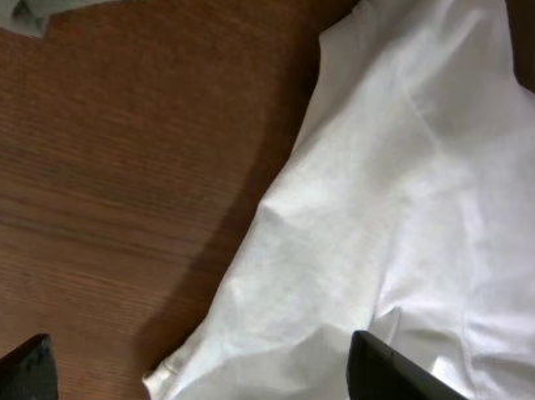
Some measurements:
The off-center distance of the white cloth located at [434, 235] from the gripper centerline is 98 millimetres to the right.
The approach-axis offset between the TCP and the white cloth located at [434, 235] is 85 millimetres.
